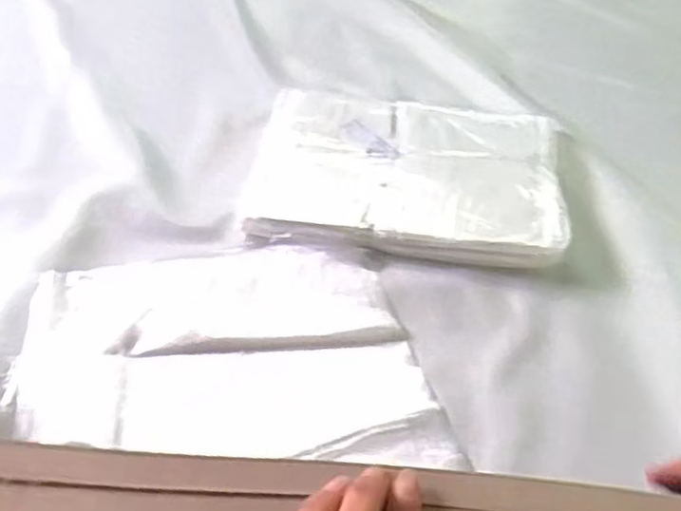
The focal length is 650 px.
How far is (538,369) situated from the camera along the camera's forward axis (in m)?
0.587

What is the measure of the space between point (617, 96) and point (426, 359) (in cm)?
55.3

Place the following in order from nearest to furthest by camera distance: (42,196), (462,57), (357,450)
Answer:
1. (357,450)
2. (42,196)
3. (462,57)

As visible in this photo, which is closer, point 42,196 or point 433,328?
point 433,328

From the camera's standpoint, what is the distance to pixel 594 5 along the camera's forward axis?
104.8cm

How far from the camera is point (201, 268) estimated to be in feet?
2.106

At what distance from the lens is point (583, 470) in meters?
0.527

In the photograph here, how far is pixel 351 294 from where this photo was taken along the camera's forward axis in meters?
0.630

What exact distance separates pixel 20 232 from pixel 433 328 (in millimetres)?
427

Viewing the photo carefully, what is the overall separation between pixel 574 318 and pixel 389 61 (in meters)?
0.434

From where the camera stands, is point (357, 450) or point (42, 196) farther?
point (42, 196)

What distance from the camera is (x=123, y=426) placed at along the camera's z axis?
1.762 ft

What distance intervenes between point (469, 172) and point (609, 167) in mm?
168

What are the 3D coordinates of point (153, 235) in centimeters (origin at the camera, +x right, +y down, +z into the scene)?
(-19.0, -2.1, 66.7)

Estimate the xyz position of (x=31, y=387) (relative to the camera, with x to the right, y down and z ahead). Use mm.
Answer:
(-263, 113, 558)

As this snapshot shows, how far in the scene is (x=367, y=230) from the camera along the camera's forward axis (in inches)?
25.77

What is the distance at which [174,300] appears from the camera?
0.613m

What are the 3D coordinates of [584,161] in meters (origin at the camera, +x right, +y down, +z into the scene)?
(0.273, -0.105, 0.732)

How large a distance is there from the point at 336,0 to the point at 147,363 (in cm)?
62.0

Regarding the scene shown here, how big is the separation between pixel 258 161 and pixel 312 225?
104mm

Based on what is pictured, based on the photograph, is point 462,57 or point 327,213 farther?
point 462,57

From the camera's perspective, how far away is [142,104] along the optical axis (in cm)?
80.1

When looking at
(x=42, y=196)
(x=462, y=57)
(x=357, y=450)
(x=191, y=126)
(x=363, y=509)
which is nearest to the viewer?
(x=363, y=509)
